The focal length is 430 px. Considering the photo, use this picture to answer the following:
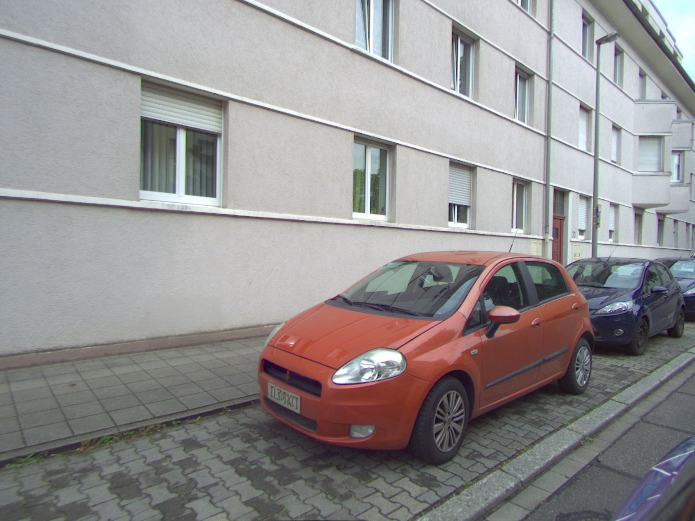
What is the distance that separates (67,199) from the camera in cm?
466

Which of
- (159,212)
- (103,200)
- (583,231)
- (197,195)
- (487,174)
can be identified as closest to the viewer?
(103,200)

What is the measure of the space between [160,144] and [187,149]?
40 cm

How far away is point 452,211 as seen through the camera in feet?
34.3

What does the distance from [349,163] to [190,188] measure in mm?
2824

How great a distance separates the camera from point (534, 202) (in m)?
12.8

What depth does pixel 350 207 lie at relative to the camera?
305 inches

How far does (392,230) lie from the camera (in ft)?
28.1

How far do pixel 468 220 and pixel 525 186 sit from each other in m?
3.70

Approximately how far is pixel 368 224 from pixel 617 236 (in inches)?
582

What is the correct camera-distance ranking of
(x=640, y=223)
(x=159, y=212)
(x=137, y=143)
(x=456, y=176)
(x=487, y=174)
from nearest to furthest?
1. (x=159, y=212)
2. (x=137, y=143)
3. (x=456, y=176)
4. (x=487, y=174)
5. (x=640, y=223)

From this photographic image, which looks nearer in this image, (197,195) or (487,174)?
(197,195)

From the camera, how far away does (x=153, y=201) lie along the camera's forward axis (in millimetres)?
5540

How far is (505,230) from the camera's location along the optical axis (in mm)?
11672

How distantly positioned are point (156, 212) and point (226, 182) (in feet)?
3.69

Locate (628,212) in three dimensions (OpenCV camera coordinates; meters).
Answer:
(11.67, -1.94, 18.78)

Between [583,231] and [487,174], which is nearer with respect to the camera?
[487,174]

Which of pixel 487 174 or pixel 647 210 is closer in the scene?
pixel 487 174

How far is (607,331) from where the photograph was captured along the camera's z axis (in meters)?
6.65

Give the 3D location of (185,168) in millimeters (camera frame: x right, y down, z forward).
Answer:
(-2399, -1304, 6211)

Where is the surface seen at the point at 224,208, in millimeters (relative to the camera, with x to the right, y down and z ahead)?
(-1748, -710, 6020)

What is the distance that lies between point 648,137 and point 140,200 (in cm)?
2155

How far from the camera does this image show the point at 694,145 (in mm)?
27189
